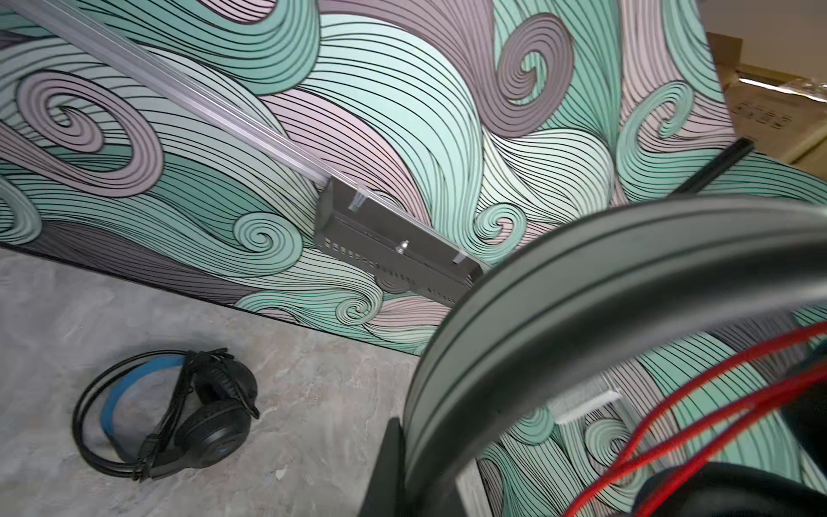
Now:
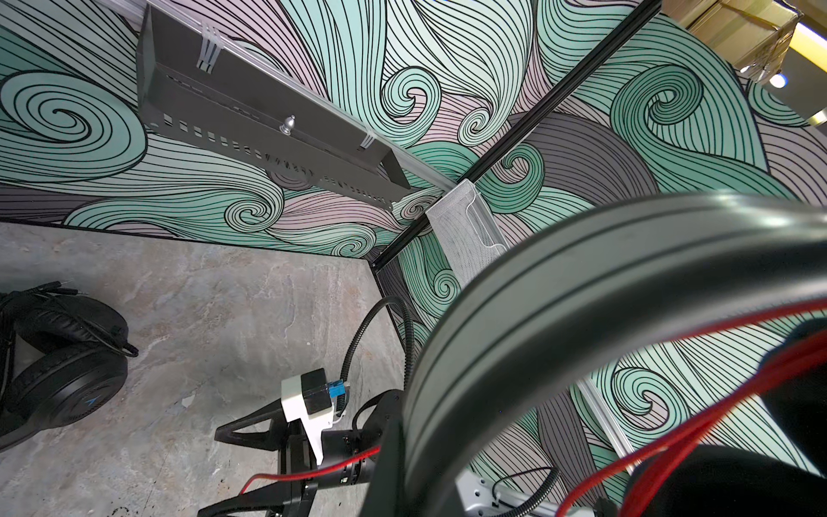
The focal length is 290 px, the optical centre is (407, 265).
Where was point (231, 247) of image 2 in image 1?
[334, 336]
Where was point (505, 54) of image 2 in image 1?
[587, 191]
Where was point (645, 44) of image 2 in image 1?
[743, 178]
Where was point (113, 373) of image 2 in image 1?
[241, 430]
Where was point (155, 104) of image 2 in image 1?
[324, 234]
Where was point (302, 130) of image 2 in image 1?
[410, 249]
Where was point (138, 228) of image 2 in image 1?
[275, 314]
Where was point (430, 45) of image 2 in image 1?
[518, 187]
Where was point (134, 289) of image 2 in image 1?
[264, 362]
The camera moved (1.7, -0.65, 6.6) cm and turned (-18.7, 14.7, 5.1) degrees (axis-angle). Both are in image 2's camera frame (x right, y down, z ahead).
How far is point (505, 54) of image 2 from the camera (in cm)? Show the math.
Match in image 1: (587, 191)
Lens distortion: small, but non-square pixels can throw off triangulation
Depth ≈ 59.9 cm
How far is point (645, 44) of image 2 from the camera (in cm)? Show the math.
Match in image 1: (743, 178)
Lens distortion: small, but non-square pixels can throw off triangulation
Depth ≈ 64.2 cm
